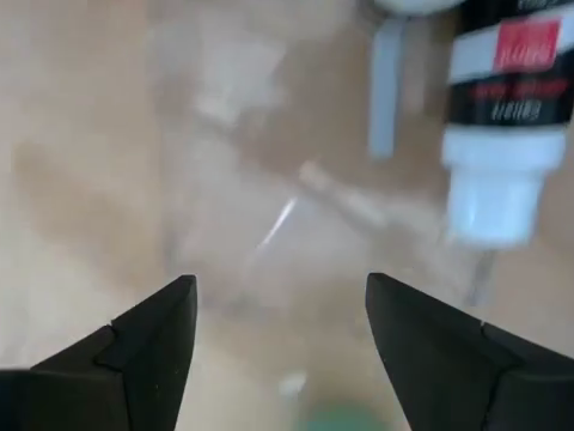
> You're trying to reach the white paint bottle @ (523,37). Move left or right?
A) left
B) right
B
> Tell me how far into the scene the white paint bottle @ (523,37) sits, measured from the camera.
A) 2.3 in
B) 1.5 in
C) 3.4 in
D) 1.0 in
C
